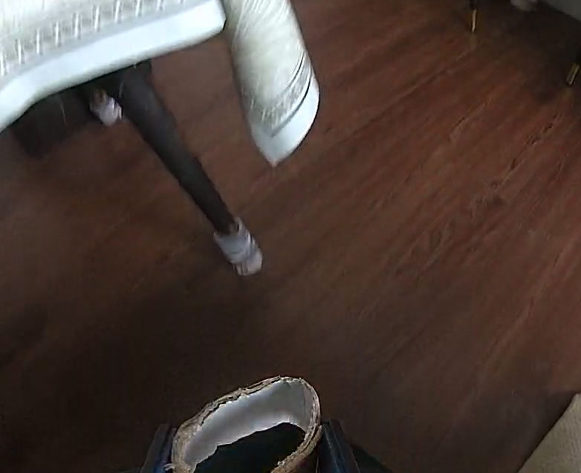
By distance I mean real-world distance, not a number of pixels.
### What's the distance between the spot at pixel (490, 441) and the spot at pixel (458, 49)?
About 90.8 cm

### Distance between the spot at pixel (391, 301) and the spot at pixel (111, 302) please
About 43.5 cm

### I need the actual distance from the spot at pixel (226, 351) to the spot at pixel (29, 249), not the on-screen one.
About 45.8 cm

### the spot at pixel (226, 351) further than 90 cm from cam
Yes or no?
No

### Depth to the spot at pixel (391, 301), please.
About 64.8 cm

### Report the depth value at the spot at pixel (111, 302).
About 68.7 cm

